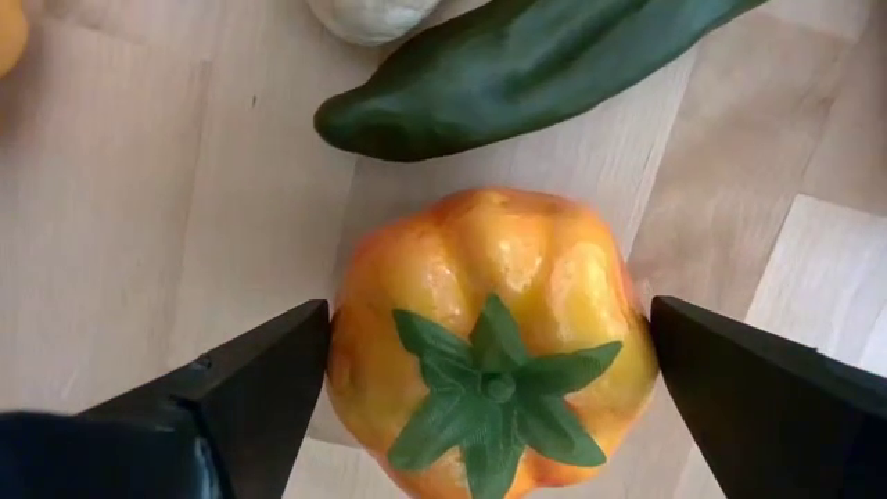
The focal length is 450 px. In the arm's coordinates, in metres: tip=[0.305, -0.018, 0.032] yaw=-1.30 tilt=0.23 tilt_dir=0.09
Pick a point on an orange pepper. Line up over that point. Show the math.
Orange pepper: pixel (516, 247)
Spot straight below the gripper: (488, 327)
Offset right in the image: about 0.004 m
Offset up in the image: about 0.021 m
Image right, in the arm's axes = (cos(yaw), sin(yaw)) = (cos(-1.30), sin(-1.30)) = (0.267, -0.964)
Image up, in the arm's axes = (-sin(yaw), cos(yaw)) = (0.964, 0.267)
Move = offset right * image right + offset up * image up = 0.004 * (0.267, -0.964) + 0.021 * (0.964, 0.267) = (0.021, 0.002) m
New position = tip + move = (0.305, -0.018) + (0.021, 0.002) = (0.326, -0.016) m
Distance to move = sqrt(0.021^2 + 0.002^2) = 0.021 m
Lined up already (within 0.02 m)? 0.021 >= 0.02, so no
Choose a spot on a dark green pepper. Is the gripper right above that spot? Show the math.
Dark green pepper: pixel (521, 63)
Spot straight below the gripper: (488, 327)
Offset right in the image: about 0.008 m
Offset up in the image: about 0.064 m
Image right, in the arm's axes = (cos(yaw), sin(yaw)) = (cos(-1.30), sin(-1.30)) = (0.267, -0.964)
Image up, in the arm's axes = (-sin(yaw), cos(yaw)) = (0.964, 0.267)
Move = offset right * image right + offset up * image up = 0.008 * (0.267, -0.964) + 0.064 * (0.964, 0.267) = (0.064, 0.009) m
New position = tip + move = (0.305, -0.018) + (0.064, 0.009) = (0.369, -0.009) m
Distance to move = sqrt(0.064^2 + 0.009^2) = 0.065 m
Lined up (within 0.02 m)? 0.065 >= 0.02, so no
